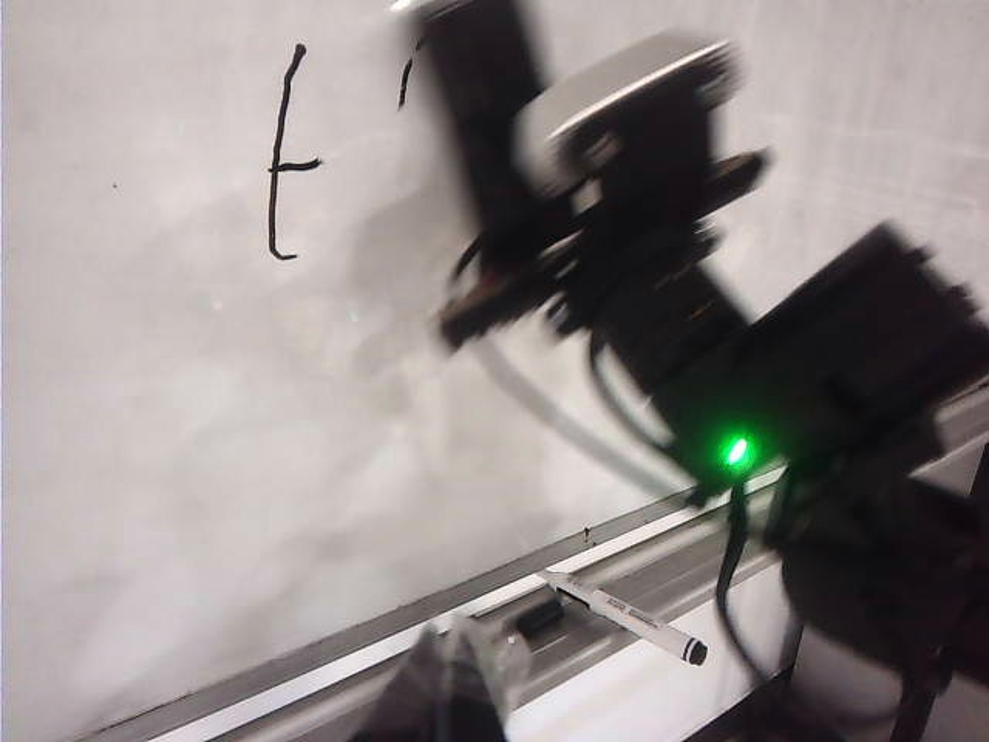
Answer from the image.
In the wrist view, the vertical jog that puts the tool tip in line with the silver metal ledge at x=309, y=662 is 266 millimetres down.
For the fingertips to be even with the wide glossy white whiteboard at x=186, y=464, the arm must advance 203 millimetres.
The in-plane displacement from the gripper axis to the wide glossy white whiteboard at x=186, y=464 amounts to 144 millimetres left and 119 millimetres down.
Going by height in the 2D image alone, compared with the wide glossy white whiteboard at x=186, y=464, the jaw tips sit lower.
